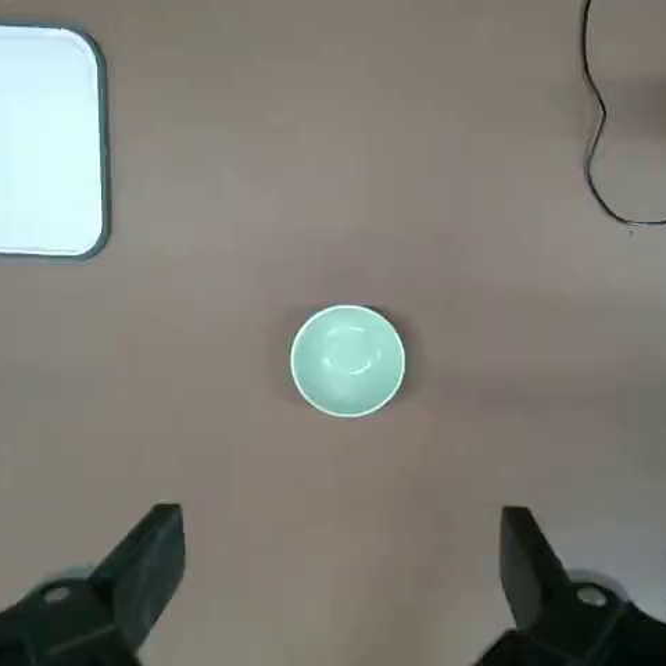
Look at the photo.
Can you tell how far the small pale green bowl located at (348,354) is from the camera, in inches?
around 23.8in
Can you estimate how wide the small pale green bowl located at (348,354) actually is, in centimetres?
around 12.3cm
